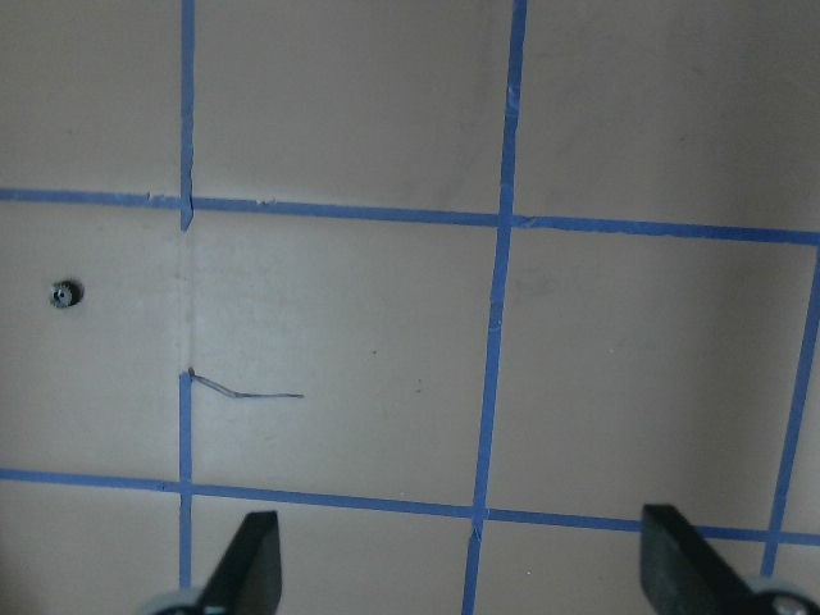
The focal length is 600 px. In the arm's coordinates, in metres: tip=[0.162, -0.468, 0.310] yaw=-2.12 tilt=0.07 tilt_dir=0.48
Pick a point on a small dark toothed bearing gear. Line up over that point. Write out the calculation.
Small dark toothed bearing gear: pixel (67, 294)
Spot straight below the gripper: (452, 349)
Gap right in the image ≈ -0.309 m
Gap up in the image ≈ 0.049 m
Image right, in the arm's axes = (cos(yaw), sin(yaw)) = (cos(-2.12), sin(-2.12)) = (-0.522, -0.853)
Image up, in the arm's axes = (-sin(yaw), cos(yaw)) = (0.853, -0.522)
Move = gap right × image right + gap up × image up = -0.309 × (-0.522, -0.853) + 0.049 × (0.853, -0.522) = (0.203, 0.238) m
Goal = tip + move = (0.162, -0.468) + (0.203, 0.238) = (0.365, -0.230) m
Length of the move = √(0.203² + 0.238²) = 0.313 m
Already lined up (within 0.02 m)? 0.313 ≥ 0.02, so no
